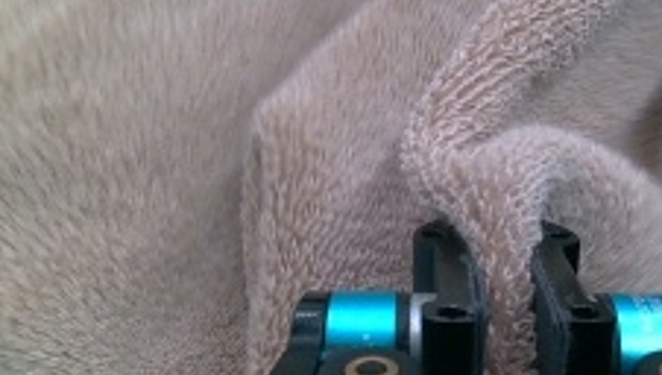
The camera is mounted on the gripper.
Does the point at <303, 347> lie beyond 0.05 meters of the camera?
Yes
Please give distance of the point at <21, 174> from the point at <19, 183>.
~0.002 meters
In this photo, does the point at <584, 320> lie less than 0.04 meters from the point the shot was taken from?
No
camera to the point at <21, 174> distance pls
~0.154 meters
